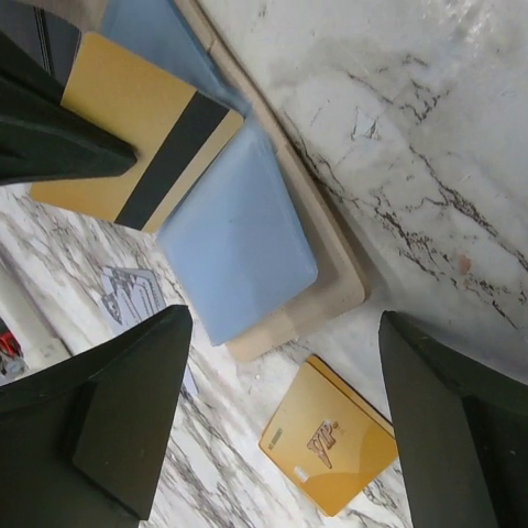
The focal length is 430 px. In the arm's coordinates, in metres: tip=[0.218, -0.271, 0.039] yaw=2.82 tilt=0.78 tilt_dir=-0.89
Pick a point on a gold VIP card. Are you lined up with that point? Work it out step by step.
Gold VIP card: pixel (330, 442)
Spot straight below the gripper: (317, 299)
Gap right in the image ≈ 0.005 m
Gap up in the image ≈ -0.078 m
Image right, in the arm's axes = (cos(yaw), sin(yaw)) = (cos(2.82), sin(2.82)) = (-0.949, 0.316)
Image up, in the arm's axes = (-sin(yaw), cos(yaw)) = (-0.316, -0.949)
Move = gap right × image right + gap up × image up = 0.005 × (-0.949, 0.316) + (-0.078) × (-0.316, -0.949) = (0.020, 0.076) m
Target = tip + move = (0.218, -0.271) + (0.020, 0.076) = (0.238, -0.195) m
Length of the move = √(0.020² + 0.076²) = 0.079 m
Lined up (within 0.02 m)? 0.079 ≥ 0.02, so no
